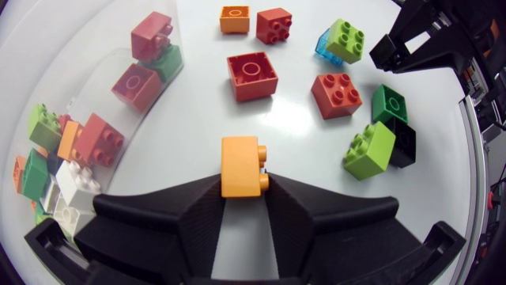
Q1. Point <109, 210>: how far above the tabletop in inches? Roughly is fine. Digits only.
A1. 3

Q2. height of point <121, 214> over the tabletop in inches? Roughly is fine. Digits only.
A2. 3

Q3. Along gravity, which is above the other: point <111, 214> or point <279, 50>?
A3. point <111, 214>

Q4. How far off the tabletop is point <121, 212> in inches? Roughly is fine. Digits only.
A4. 3

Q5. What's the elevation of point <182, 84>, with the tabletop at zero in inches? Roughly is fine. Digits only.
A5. 0

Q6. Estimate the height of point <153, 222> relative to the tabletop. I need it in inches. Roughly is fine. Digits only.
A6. 3

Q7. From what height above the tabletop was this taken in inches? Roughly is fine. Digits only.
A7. 5

